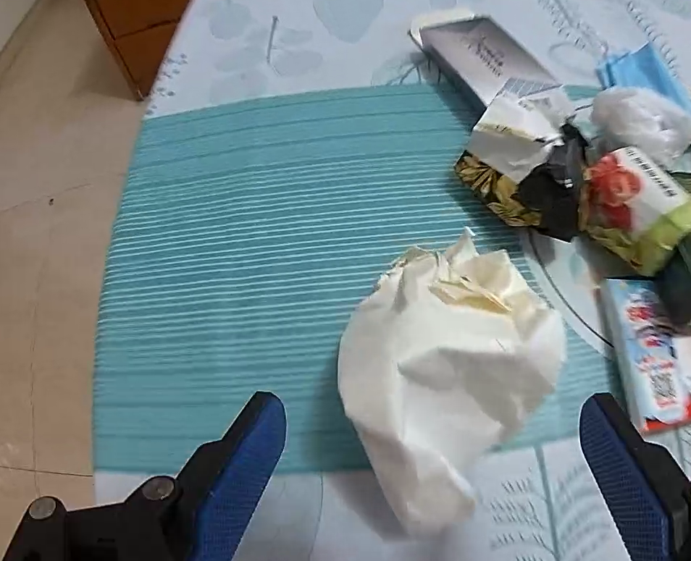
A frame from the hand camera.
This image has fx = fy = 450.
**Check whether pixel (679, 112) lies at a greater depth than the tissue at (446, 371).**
Yes.

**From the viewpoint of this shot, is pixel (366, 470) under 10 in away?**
Yes.

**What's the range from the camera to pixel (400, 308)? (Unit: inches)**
5.9

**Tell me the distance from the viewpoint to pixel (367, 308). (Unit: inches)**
6.3

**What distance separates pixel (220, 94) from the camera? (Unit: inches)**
11.3

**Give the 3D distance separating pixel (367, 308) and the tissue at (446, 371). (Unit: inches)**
1.5

